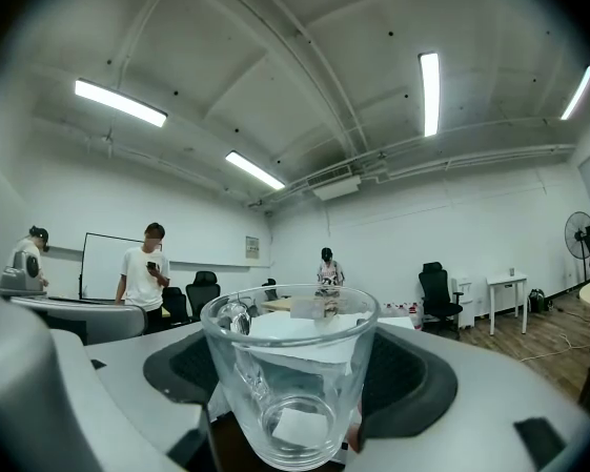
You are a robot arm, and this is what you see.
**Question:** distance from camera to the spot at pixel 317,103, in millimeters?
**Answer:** 1985

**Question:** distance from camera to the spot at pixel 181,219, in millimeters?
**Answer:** 2752

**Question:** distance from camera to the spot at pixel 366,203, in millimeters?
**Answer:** 3326

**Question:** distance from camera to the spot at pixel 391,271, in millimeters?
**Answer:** 2782

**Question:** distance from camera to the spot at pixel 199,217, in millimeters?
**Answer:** 3074

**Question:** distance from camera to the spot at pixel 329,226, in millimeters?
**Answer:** 3738

